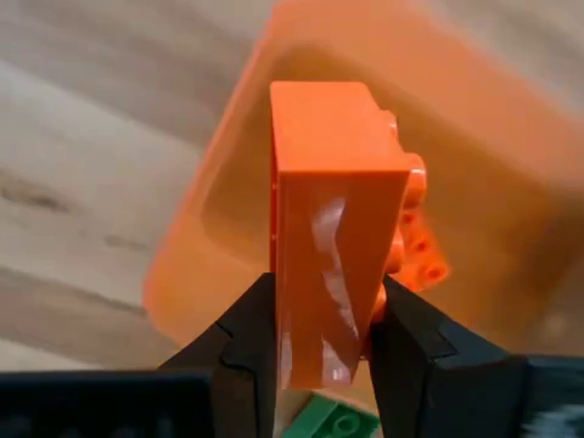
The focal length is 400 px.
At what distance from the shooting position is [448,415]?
0.056 metres

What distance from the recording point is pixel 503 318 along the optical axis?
0.228 meters

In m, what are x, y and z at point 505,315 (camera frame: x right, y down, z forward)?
(0.122, 0.055, 0.227)

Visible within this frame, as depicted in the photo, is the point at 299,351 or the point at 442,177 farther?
the point at 442,177

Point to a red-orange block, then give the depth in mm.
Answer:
(333, 231), 67 mm

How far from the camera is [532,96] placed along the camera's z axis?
0.191m

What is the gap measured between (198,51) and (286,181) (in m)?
0.131

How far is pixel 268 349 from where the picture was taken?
2.99 inches

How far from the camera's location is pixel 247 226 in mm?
194

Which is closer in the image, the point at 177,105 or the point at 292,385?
the point at 292,385

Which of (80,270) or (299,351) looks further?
(80,270)

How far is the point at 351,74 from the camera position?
0.178m

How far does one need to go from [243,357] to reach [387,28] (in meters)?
0.161

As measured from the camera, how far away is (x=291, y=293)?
76 millimetres

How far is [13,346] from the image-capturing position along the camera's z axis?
0.652 ft

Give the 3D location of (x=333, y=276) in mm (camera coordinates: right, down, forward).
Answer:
(8, 11, 73)

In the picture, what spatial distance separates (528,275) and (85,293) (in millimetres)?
236
